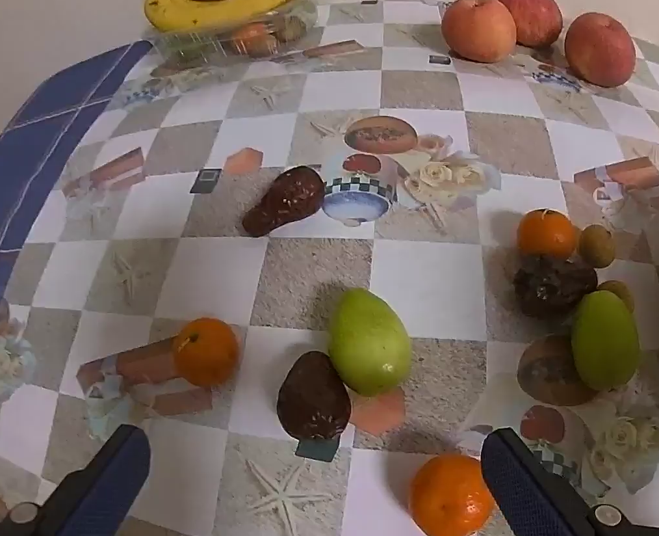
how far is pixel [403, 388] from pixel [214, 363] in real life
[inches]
3.8 inches
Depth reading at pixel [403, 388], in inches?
7.6 inches
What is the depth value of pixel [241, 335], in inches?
8.6 inches
